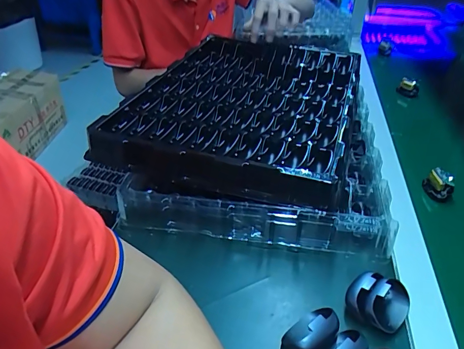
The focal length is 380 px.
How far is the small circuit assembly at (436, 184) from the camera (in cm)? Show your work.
Edge pixels: (423, 179), (452, 194)
Actual size ≈ 4.8 cm
Size in the image = sqrt((452 - 423)^2 + (194 - 179)^2) = 33 px
Distance from the camera = focal length * actual size / size in the image = 380 * 4.8 / 33 = 55.3 cm
